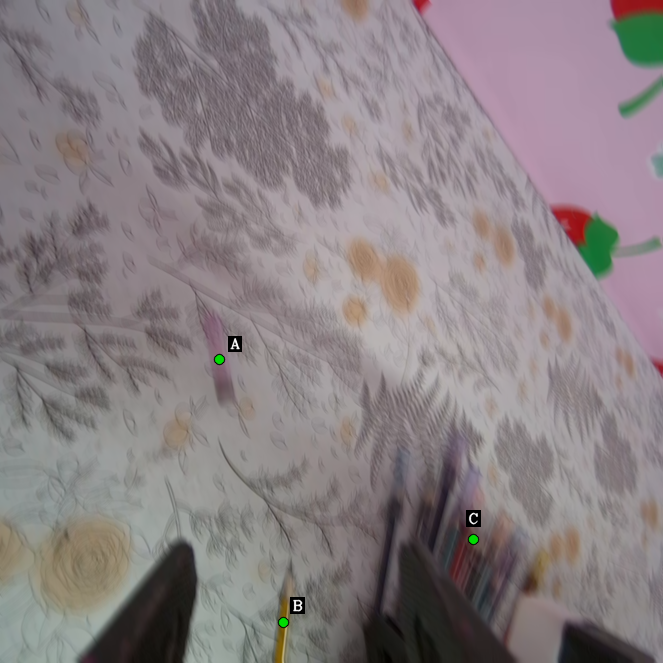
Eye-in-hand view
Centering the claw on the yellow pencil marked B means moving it 1.1 cm to the left and 14.6 cm down.
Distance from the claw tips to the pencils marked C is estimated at 28.2 cm.
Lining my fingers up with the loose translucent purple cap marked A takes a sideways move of 4.7 cm to the left.
